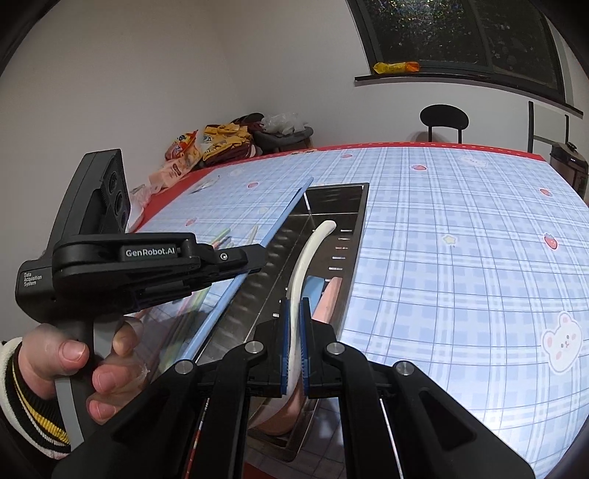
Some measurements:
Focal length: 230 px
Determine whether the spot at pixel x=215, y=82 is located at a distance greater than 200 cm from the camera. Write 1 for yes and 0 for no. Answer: 0
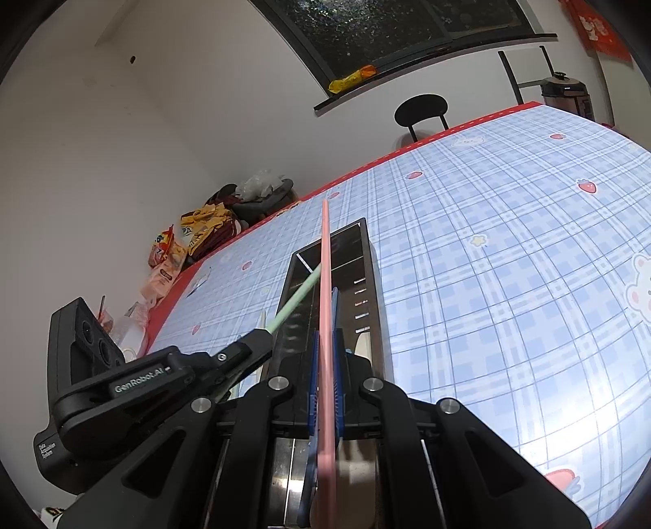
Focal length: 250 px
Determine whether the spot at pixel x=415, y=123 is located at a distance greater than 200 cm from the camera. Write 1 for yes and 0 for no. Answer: 0
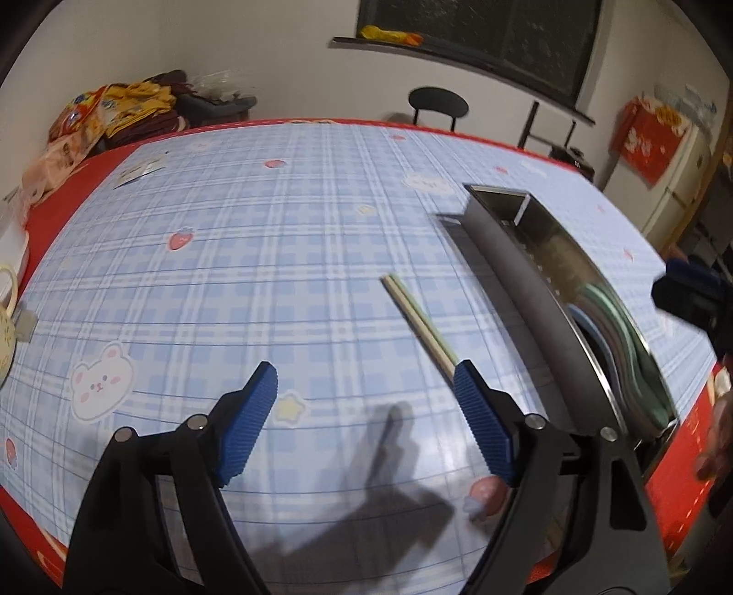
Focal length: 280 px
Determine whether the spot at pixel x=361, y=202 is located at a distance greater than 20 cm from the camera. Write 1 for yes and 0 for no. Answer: 1
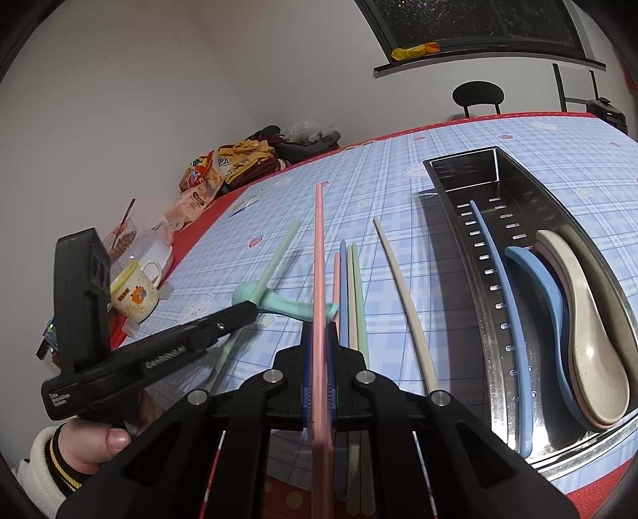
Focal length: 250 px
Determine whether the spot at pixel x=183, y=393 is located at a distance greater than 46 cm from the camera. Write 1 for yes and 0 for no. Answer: 0
